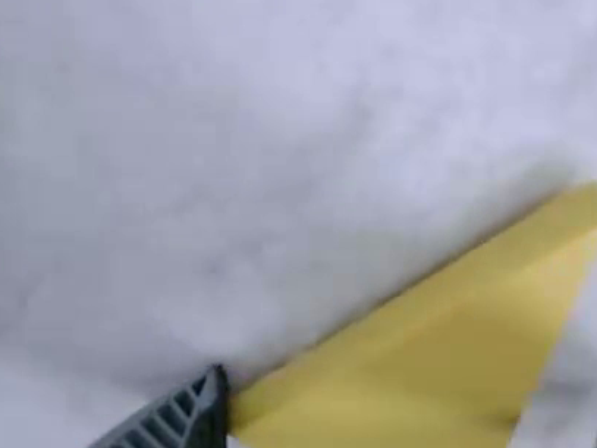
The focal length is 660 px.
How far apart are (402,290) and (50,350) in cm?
6.0

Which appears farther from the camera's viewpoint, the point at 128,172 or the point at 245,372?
the point at 245,372

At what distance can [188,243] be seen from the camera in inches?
3.88

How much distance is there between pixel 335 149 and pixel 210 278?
2.9cm

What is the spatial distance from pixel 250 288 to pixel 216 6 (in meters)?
0.04

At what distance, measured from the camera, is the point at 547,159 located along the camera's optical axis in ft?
0.31

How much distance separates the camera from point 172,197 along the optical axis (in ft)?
0.31

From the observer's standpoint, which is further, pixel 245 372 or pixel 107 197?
pixel 245 372

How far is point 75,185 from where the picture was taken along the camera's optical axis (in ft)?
0.30

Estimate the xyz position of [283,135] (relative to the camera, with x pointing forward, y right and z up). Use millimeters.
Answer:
(90, -2, 12)

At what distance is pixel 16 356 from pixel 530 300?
8.4 cm

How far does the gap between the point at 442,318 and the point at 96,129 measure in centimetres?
5.7

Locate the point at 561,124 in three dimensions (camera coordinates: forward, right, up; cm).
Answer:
(9.1, 3.4, 1.3)

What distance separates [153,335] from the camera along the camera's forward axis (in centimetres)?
10.9

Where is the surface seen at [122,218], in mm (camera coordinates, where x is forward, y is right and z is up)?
(95, -26, 1)

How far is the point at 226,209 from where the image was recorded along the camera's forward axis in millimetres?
95

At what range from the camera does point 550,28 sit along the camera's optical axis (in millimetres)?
84

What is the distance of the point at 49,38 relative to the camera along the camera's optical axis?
0.08m

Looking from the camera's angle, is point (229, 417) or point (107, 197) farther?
point (229, 417)

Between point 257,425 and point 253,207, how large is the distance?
4.0cm

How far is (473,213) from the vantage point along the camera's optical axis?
0.322 feet
